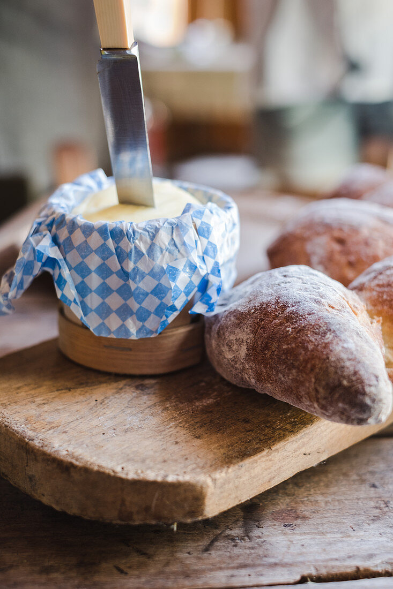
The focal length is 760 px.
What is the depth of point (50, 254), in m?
0.511
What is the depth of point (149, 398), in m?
0.514
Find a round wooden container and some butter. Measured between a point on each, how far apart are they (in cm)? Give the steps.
Round wooden container: pixel (134, 351), depth ~ 53.1 cm
Butter: pixel (133, 212), depth ~ 53.1 cm
Gap in the image plane ~ 9.7 cm
Depth gap = 53.1 - 53.1 = 0.0 cm
Straight-line distance = sqrt(gap in the image plane**2 + depth gap**2) = sqrt(9.7**2 + 0.0**2) = 9.7 cm
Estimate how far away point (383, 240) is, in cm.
60.9
